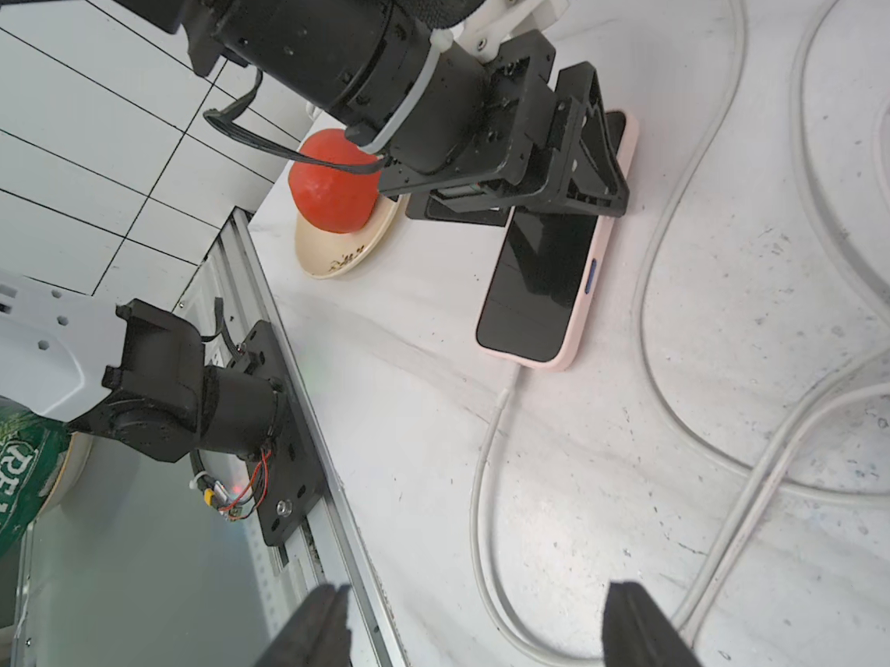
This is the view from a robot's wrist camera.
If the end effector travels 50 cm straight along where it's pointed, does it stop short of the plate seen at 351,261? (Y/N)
N.

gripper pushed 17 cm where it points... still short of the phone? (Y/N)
Y.

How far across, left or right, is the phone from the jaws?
Right by 3.4 cm.

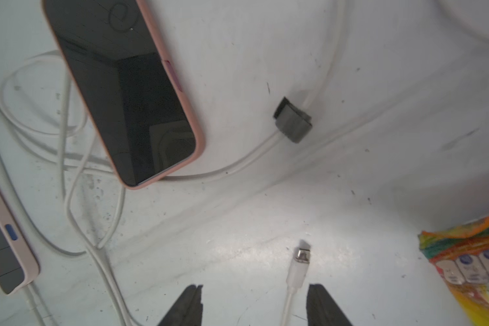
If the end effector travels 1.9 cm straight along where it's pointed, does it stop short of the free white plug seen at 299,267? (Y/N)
Y.

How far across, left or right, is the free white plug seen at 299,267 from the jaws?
Right by 2.9 cm.

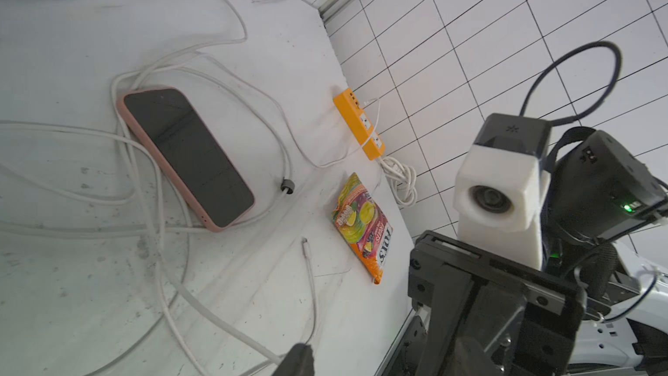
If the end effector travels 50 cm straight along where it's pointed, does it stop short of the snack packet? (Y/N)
N.

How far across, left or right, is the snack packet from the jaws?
Left by 0.9 cm.

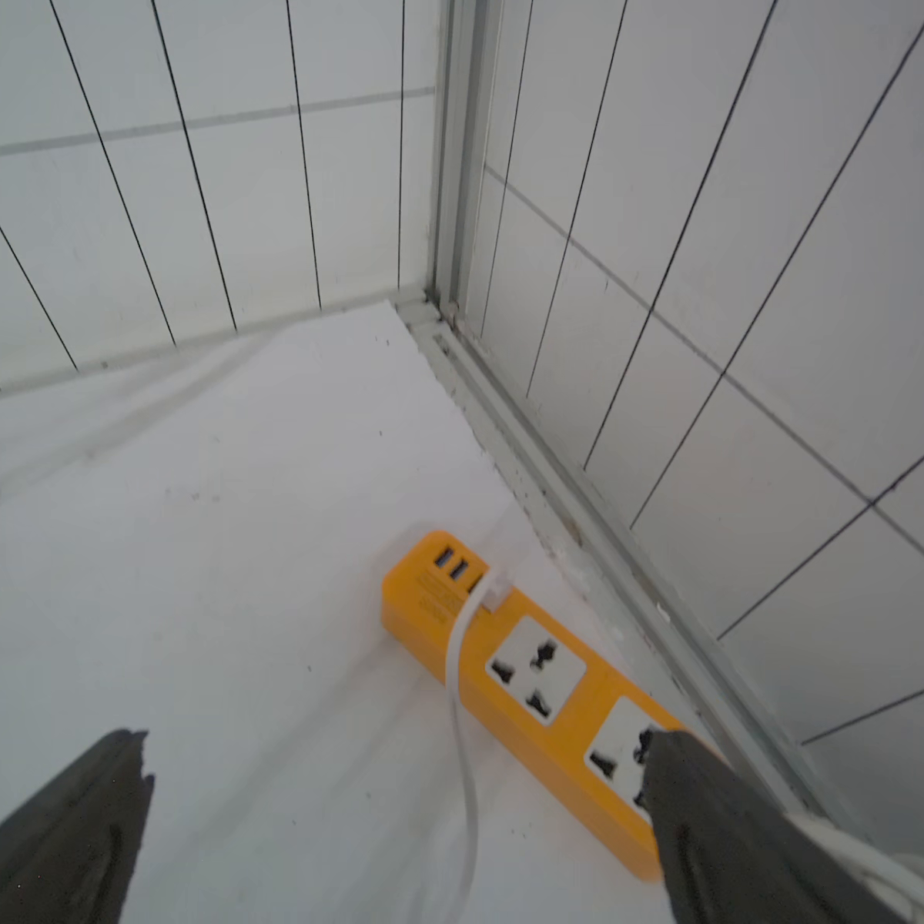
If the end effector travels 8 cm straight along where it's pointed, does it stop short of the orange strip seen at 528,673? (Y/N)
Y.

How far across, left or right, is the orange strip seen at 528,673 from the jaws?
Right by 5.4 cm.

